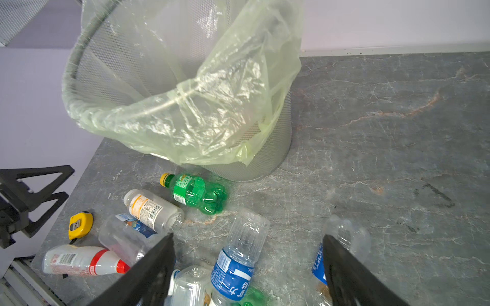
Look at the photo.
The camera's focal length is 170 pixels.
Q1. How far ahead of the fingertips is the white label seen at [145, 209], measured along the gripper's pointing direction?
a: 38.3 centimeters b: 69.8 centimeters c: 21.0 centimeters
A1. c

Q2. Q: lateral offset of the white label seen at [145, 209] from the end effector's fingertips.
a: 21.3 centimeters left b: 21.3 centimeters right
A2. a

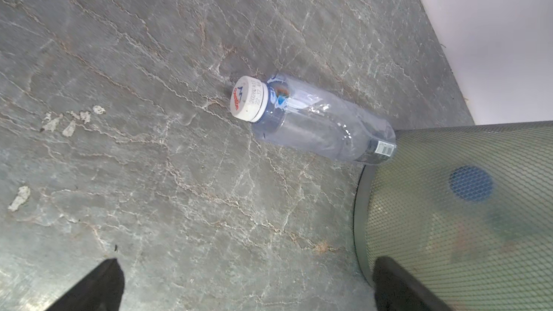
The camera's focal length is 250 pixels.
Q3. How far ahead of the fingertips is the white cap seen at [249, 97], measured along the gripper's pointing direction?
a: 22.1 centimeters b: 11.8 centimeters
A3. b

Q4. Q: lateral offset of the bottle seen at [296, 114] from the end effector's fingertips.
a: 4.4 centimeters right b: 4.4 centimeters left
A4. a

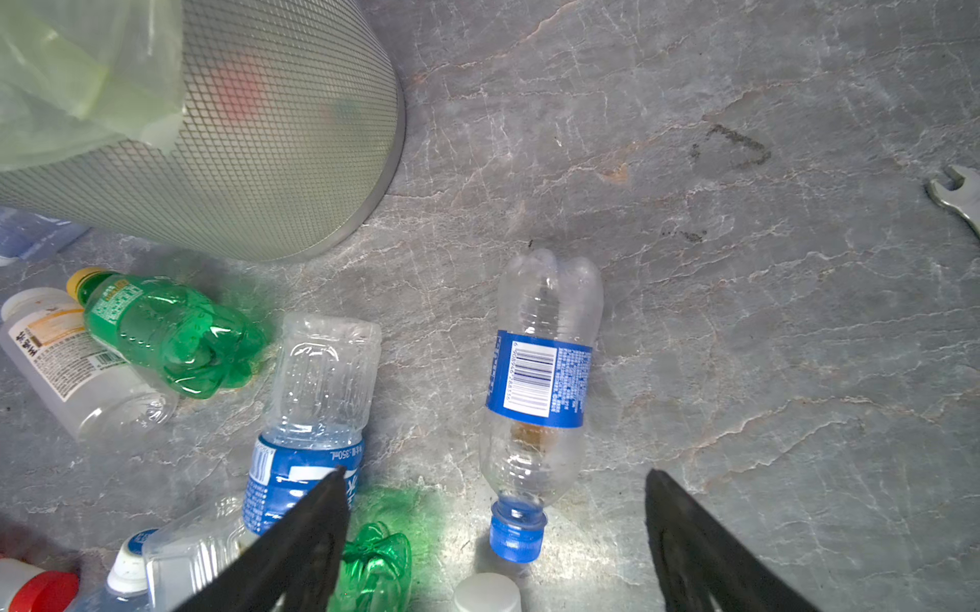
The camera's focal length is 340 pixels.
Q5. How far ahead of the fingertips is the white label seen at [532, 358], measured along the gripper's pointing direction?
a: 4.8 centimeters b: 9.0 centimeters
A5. b

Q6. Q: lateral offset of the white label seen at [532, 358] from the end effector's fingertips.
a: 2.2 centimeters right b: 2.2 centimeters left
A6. a

